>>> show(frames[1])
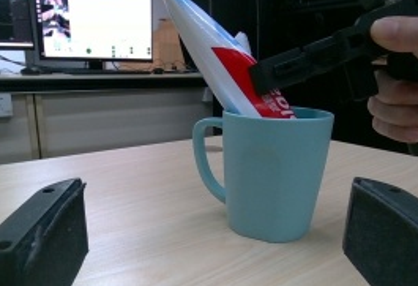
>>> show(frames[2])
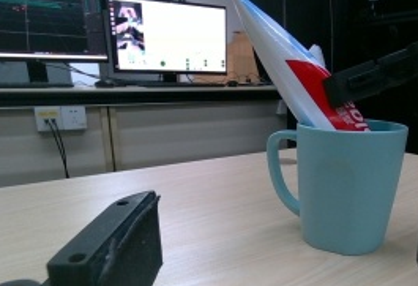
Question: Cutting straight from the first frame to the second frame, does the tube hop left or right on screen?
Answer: right

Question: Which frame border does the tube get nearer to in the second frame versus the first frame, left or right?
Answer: right

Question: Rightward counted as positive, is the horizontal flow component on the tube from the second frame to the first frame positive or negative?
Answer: negative

